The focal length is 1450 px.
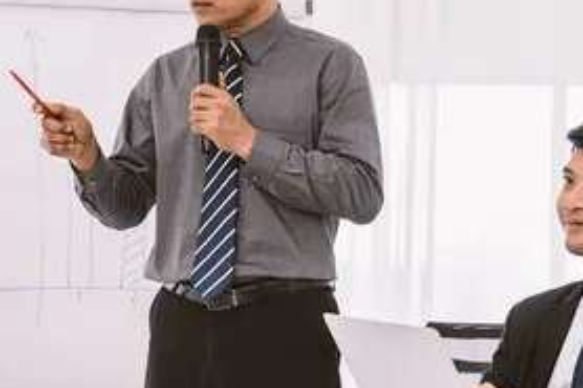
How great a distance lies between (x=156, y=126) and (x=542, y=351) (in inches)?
33.2

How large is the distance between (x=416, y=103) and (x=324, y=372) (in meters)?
2.30

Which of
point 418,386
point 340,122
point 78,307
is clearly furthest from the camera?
point 78,307

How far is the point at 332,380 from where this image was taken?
8.55ft

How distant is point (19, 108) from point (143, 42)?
0.36 m

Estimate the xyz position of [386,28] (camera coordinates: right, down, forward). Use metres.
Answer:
(0.31, -0.54, 4.77)

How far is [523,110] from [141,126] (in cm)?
225

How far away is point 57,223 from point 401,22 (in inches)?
64.8

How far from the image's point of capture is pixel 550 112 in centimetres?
482

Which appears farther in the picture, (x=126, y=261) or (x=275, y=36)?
(x=126, y=261)

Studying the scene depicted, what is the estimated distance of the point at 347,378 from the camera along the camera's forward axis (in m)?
4.64

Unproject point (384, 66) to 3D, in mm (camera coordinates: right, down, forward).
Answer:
(304, -417, 4756)

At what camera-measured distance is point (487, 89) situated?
4.81 metres

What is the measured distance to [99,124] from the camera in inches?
146

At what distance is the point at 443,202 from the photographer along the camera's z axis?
15.8ft

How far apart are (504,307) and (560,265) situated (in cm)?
23

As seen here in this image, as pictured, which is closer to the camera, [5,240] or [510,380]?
[510,380]

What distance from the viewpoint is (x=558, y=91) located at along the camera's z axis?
4811mm

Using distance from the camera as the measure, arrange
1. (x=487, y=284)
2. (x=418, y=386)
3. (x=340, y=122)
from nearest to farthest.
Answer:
(x=418, y=386), (x=340, y=122), (x=487, y=284)

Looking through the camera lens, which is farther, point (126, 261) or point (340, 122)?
point (126, 261)

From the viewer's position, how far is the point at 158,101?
110 inches

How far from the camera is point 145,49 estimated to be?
373cm

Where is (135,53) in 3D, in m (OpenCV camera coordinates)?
(-0.40, -0.36, 3.73)
